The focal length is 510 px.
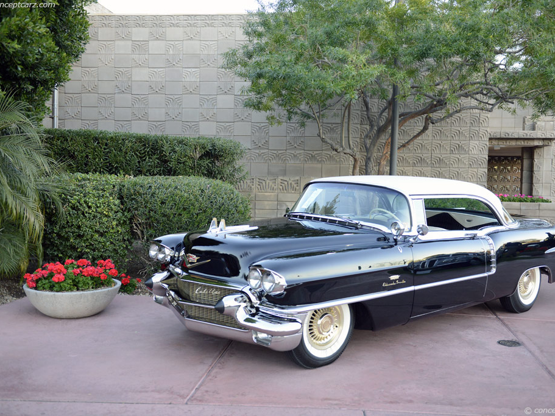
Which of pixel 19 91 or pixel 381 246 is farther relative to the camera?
pixel 19 91

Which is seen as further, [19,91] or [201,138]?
[201,138]

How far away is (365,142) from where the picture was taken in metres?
13.5

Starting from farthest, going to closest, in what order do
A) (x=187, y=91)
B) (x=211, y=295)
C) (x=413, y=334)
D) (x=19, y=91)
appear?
1. (x=187, y=91)
2. (x=19, y=91)
3. (x=413, y=334)
4. (x=211, y=295)

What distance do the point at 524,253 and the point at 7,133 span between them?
6.46 meters

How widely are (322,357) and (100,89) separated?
13.3m

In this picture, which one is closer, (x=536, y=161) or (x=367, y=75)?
(x=367, y=75)

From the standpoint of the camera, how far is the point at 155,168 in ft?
33.2

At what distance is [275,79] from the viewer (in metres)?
10.5

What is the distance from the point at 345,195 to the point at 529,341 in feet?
7.38

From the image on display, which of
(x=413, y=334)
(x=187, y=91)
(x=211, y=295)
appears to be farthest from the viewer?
(x=187, y=91)

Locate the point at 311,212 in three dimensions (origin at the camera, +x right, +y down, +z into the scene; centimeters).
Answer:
(35, 5, 525)

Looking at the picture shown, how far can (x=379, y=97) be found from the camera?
40.1 feet

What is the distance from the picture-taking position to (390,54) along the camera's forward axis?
10644mm

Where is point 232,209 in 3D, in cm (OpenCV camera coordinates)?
(-64, 2, 729)

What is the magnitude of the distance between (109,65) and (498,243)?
13028mm

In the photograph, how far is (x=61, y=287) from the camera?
17.8 feet

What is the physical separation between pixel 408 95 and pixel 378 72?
1.19 metres

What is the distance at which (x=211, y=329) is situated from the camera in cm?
403

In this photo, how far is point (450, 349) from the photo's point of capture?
15.1ft

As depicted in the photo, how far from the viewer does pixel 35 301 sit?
543 centimetres

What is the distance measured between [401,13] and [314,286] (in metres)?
8.69

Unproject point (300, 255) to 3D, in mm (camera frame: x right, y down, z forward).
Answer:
(178, 374, 4020)
